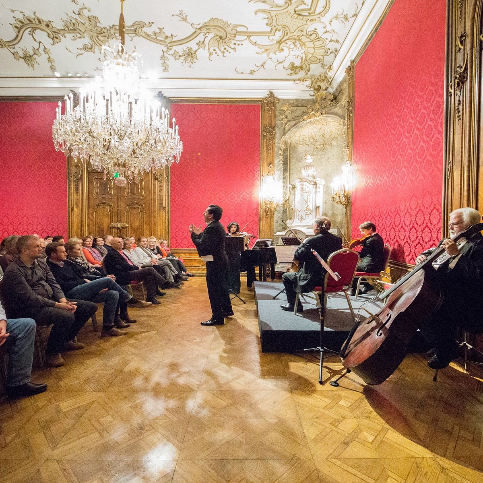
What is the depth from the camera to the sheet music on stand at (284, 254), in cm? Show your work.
Edge pixels: (274, 247), (297, 247)
Actual size parallel to the image plane ≈ 25.5 cm
Size in the image = 297 - 274 = 23 px
Focal length ≈ 290 px
Distance from the camera = focal length × actual size / size in the image = 290 × 25.5 / 23 = 321.5 cm
